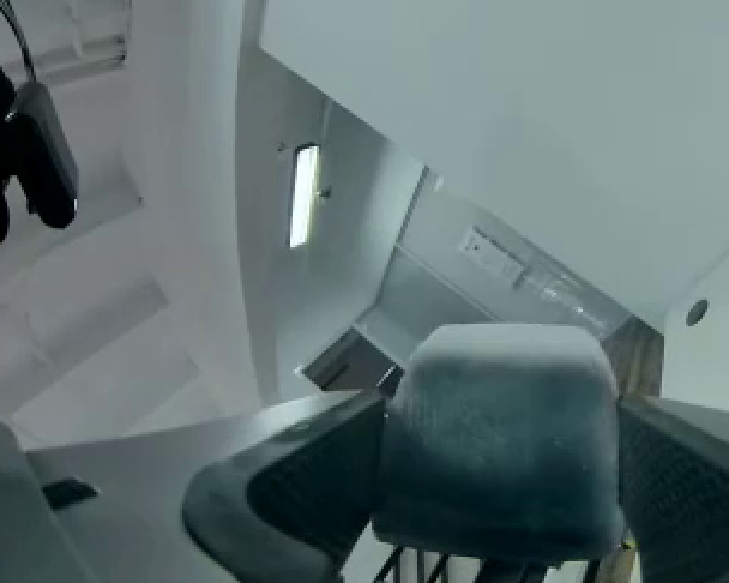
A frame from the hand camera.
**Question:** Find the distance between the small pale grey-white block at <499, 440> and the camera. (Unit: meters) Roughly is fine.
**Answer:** 0.08 meters

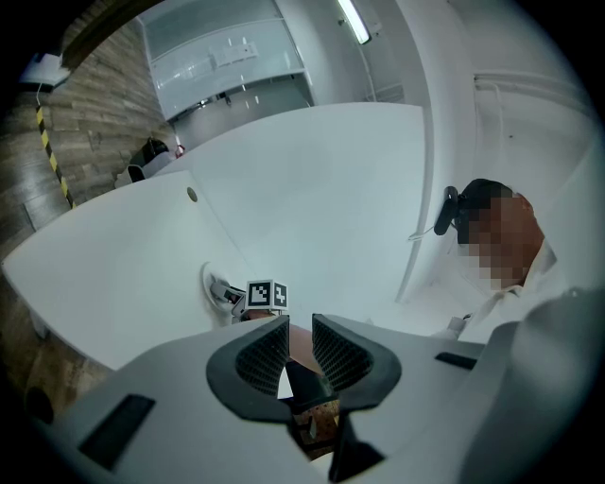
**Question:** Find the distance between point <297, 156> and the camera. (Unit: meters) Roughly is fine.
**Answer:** 0.57 meters

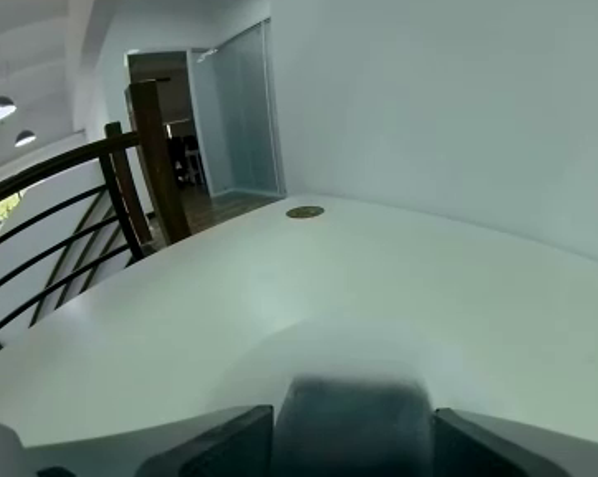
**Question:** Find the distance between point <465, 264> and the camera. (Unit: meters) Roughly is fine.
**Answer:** 0.22 meters

